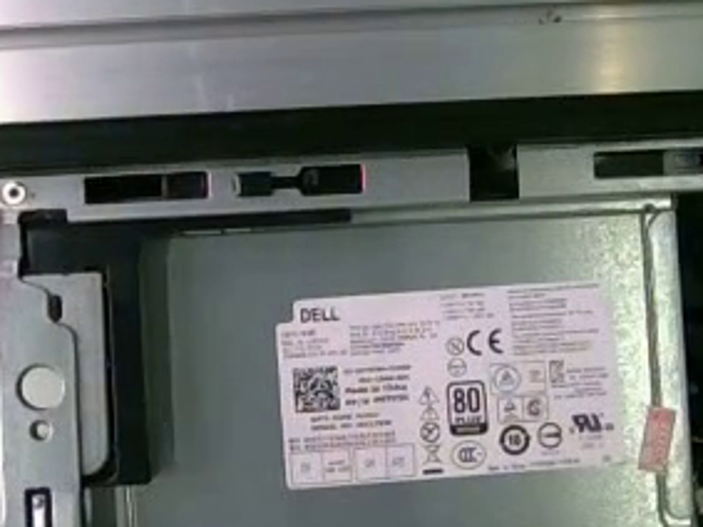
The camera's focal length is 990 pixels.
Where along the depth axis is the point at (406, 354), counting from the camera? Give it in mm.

224

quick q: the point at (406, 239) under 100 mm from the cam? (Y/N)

N.

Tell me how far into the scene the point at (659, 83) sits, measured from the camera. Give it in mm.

399

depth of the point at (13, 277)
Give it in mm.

202

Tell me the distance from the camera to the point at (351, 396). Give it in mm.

222

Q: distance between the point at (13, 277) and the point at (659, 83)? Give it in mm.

285

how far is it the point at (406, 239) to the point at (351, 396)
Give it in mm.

37

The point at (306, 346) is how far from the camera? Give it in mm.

222

